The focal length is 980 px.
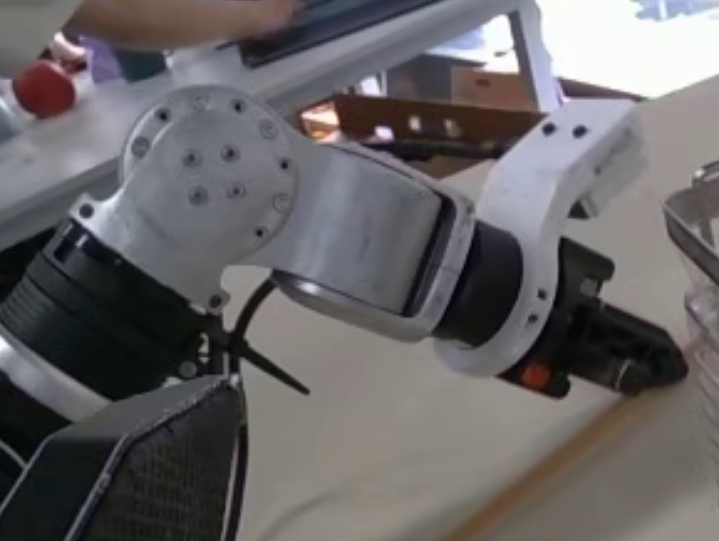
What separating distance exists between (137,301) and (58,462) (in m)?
0.24

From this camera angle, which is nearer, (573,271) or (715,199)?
(715,199)

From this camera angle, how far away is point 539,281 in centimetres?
34.9

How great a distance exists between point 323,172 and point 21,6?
77.0 centimetres

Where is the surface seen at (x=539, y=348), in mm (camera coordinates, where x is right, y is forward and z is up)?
(67, 360, -29)

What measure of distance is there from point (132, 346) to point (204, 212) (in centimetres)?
4.8

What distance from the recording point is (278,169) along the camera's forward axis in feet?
1.05

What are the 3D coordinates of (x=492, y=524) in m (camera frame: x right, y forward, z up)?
(0.055, 0.393, -0.105)

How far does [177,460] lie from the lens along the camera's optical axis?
8.4 cm

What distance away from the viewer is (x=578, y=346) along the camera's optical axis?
0.37 metres

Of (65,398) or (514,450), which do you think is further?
(514,450)

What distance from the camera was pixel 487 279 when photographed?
0.34 meters

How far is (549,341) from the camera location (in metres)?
0.36

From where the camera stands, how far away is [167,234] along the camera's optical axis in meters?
0.31

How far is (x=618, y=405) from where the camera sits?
1.420 feet

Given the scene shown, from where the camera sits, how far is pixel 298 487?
1.509ft

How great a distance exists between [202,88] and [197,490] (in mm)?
242

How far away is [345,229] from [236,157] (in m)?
0.04

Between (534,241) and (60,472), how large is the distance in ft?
0.96

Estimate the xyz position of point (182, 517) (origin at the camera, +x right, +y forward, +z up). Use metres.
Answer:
(-0.015, 0.083, -0.021)
